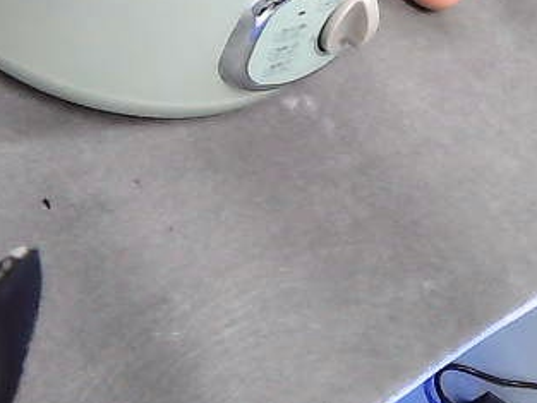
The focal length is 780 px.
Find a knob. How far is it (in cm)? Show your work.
Location: (352, 23)
Edges: (325, 52), (377, 0)
Size in the image = √((377 − 325)² + (52 − 0)²) = 74 px
True size ≈ 3.5 cm
Distance from the camera = focal length × true size ÷ size in the image = 780 × 3.5 ÷ 74 = 36.9 cm
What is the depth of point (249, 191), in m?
0.399
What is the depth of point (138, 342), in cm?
33.6
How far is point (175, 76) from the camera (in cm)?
35.2
